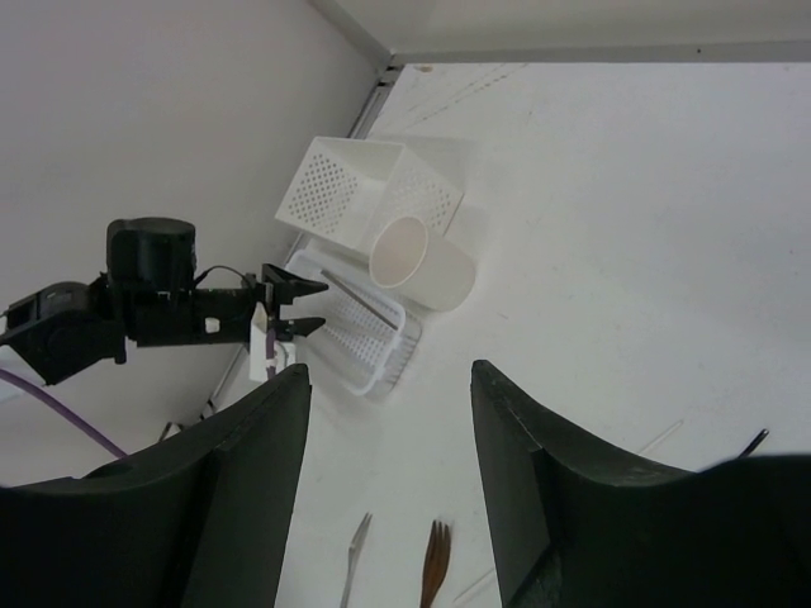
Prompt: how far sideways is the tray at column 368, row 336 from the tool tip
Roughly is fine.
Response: Left by 0.04 m.

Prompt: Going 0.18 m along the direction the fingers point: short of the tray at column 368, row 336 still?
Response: Yes.

